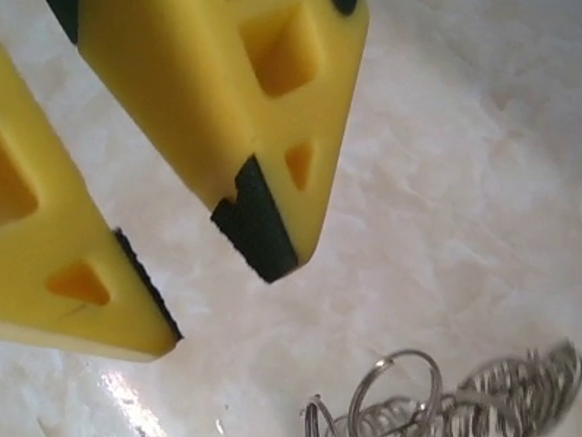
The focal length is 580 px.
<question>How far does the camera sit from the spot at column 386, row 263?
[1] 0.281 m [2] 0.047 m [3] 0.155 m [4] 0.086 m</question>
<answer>[1]</answer>
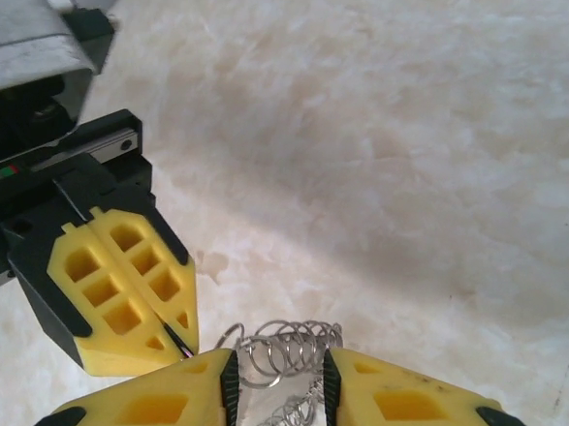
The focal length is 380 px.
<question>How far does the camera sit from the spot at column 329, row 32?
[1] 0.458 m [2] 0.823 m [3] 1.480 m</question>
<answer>[1]</answer>
